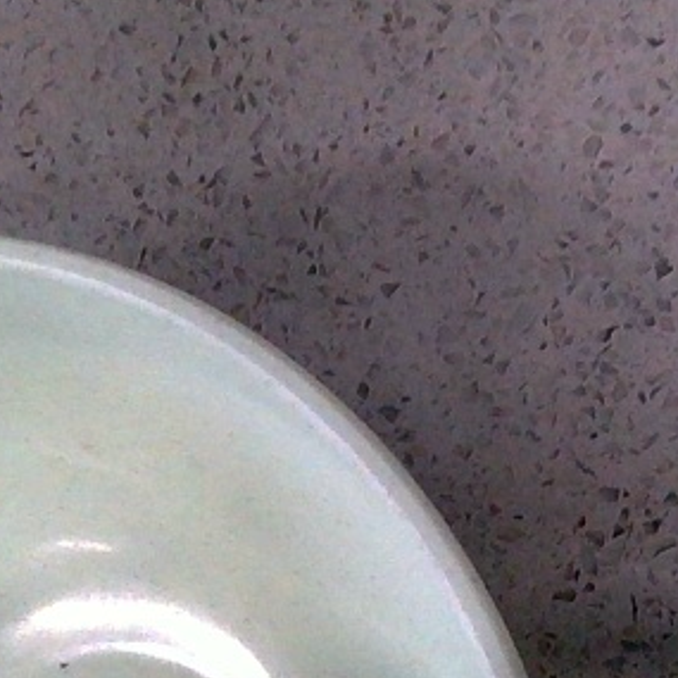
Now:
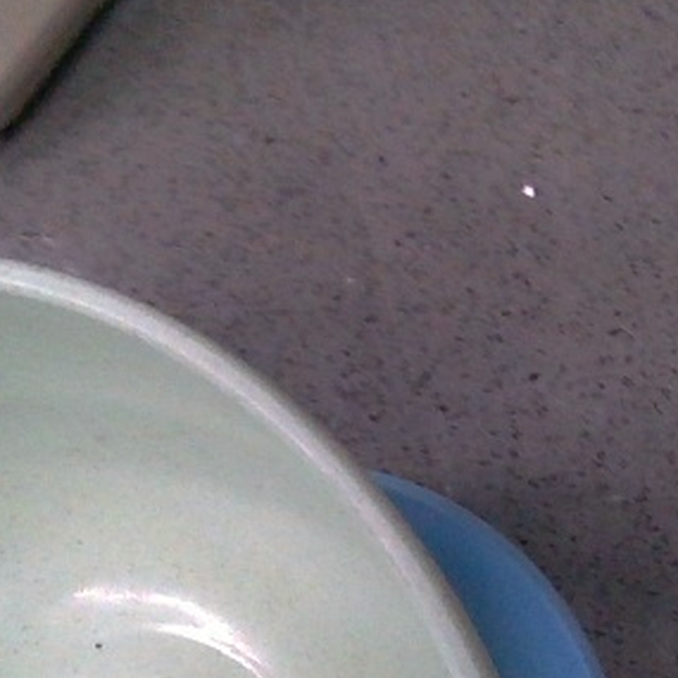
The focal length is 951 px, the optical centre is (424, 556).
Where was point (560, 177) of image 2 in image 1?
out of view
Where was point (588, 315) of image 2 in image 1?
out of view
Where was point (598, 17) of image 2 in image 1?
out of view
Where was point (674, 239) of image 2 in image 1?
out of view
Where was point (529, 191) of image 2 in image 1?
out of view
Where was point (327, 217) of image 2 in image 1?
out of view
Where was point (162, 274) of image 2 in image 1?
out of view
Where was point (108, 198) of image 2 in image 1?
out of view
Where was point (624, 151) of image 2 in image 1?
out of view
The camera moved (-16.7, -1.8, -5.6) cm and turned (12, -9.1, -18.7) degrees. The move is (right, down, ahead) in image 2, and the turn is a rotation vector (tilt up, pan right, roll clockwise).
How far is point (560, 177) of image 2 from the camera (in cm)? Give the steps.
Match in image 1: out of view, so can't triangulate
Depth by eye ≈ 28.0 cm
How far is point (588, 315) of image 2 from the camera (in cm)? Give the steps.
Match in image 1: out of view, so can't triangulate
Depth by eye ≈ 26.0 cm
